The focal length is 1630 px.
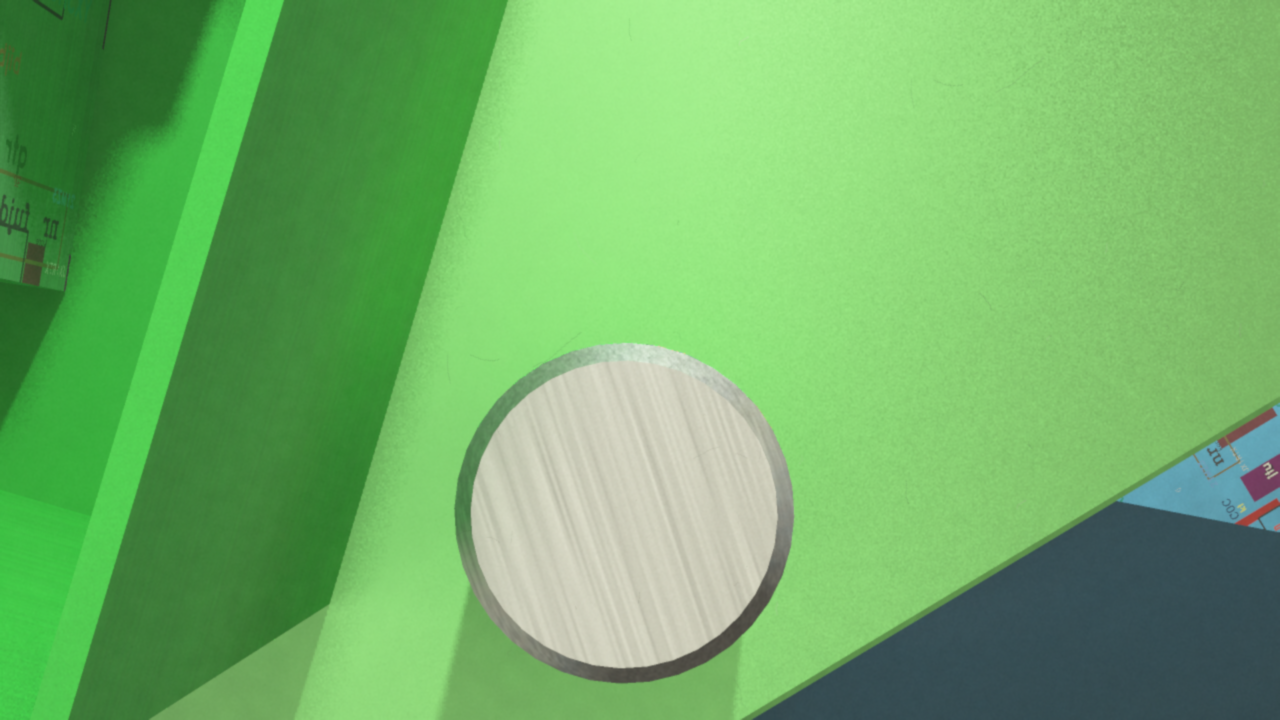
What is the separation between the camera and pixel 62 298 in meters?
0.459

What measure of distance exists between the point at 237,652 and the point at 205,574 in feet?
0.183

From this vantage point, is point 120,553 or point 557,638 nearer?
point 120,553

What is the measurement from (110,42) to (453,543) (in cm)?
17.2

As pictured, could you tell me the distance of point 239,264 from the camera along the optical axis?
10.30 inches

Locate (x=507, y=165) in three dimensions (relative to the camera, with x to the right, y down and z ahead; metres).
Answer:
(-0.038, -0.055, 0.464)

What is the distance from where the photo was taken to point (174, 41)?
461 mm

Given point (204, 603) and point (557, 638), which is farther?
point (557, 638)

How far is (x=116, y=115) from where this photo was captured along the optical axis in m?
0.461

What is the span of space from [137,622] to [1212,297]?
32.1cm

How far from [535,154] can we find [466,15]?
67 millimetres

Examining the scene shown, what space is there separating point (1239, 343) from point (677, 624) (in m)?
0.206

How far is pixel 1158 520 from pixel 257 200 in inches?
39.56

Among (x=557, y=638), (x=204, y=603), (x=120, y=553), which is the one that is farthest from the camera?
(x=557, y=638)

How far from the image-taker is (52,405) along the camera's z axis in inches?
18.04

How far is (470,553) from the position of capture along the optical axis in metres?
0.352

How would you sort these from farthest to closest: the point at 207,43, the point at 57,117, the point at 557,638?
the point at 207,43, the point at 57,117, the point at 557,638

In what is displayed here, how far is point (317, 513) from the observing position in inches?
15.68

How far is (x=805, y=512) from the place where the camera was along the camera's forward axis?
0.461 meters

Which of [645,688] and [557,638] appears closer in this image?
[557,638]

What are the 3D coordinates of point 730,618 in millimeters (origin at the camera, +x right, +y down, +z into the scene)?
(19, 55, 350)

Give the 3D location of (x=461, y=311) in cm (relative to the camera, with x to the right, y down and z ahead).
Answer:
(-5.1, -1.4, 46.2)

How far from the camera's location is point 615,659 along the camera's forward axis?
0.350m
